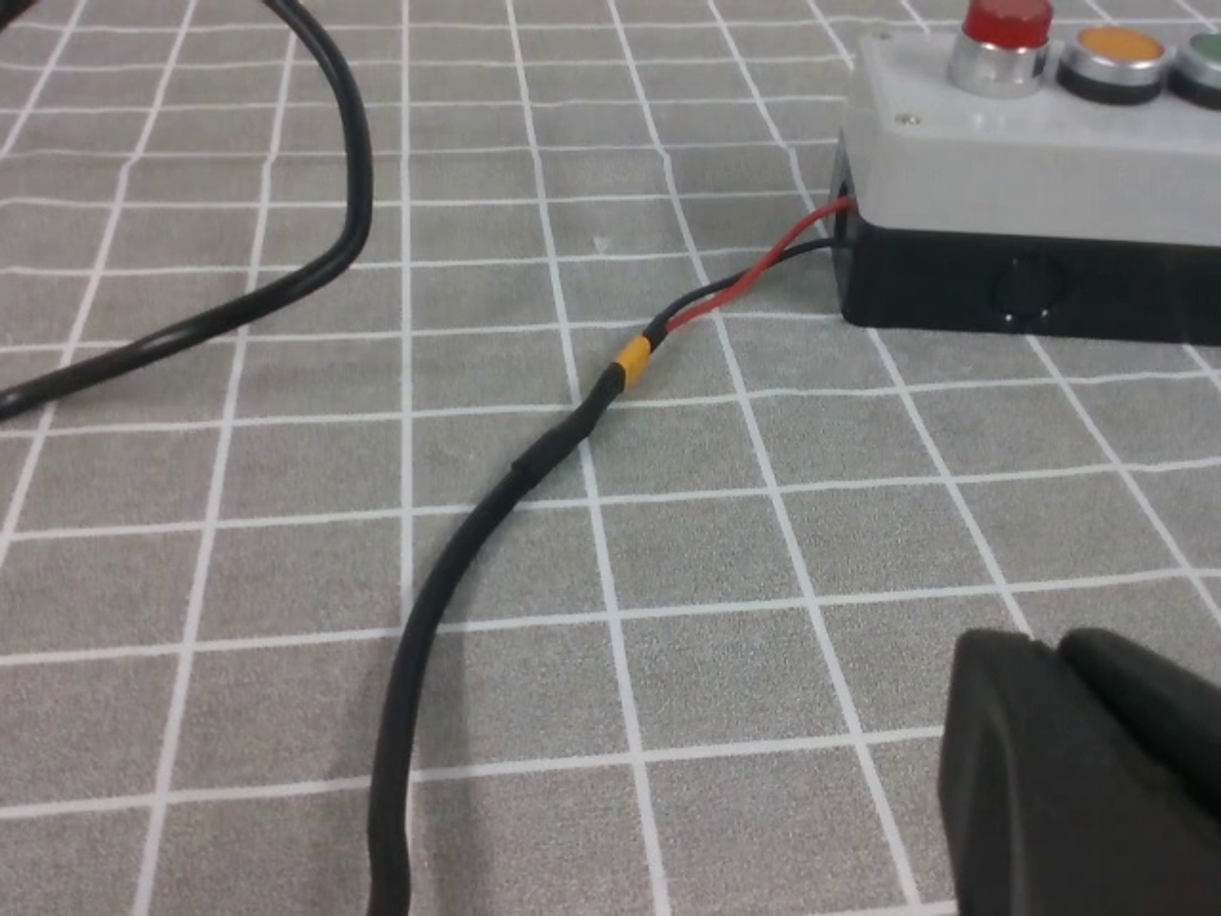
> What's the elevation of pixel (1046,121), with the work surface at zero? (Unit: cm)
6.5 centimeters
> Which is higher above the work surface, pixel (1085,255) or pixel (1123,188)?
pixel (1123,188)
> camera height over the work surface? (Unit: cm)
21.3 centimeters
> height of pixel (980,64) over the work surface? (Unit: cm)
7.4 centimeters
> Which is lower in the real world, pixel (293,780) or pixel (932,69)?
pixel (293,780)
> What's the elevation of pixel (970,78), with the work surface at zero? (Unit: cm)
7.0 centimeters
